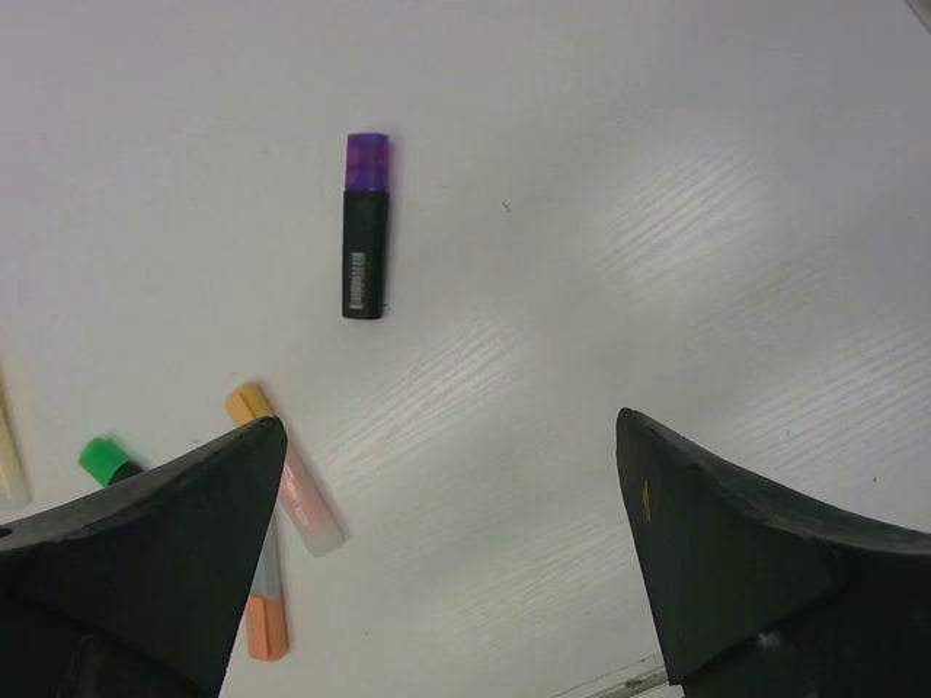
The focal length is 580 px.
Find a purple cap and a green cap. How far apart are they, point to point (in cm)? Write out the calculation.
Purple cap: pixel (367, 149), depth ≈ 31.9 cm
Green cap: pixel (102, 457), depth ≈ 39.9 cm
Difference across the image ≈ 27.4 cm
Depth difference = 39.9 - 31.9 = 8.0 cm
Distance = sqrt(difference across the image^2 + depth difference^2) = sqrt(27.4^2 + 8.0^2) = 28.5 cm
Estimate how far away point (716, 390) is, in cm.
28.3
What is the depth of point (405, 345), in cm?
33.5
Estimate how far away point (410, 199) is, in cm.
32.9
